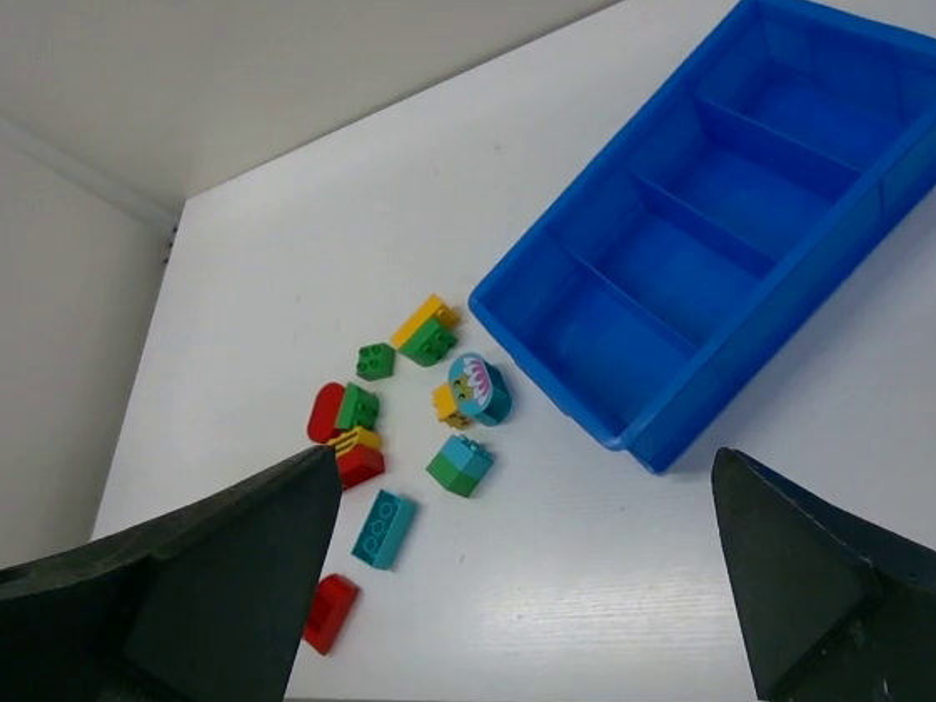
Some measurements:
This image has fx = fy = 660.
(1) Figure out the length of the tray. Tell me briefly.
Solution: Physically, the tray is about 0.348m in length.
(2) Does the tray measure less than 0.1m from side to side? True or false?
Solution: false
